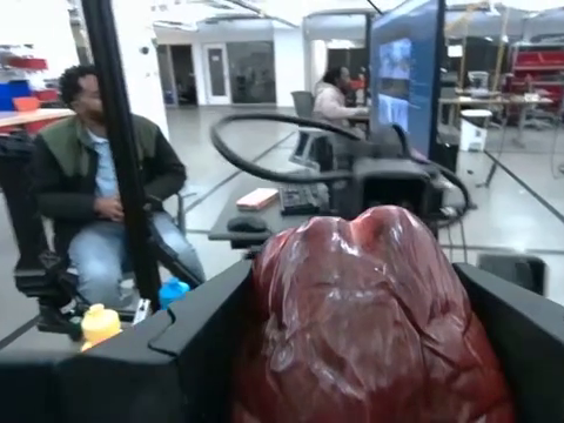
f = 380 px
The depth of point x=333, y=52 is 5.241 meters.
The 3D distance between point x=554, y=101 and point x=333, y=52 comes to 3.312 meters.
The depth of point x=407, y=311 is 0.074 meters.
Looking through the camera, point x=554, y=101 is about 5.177 meters away.
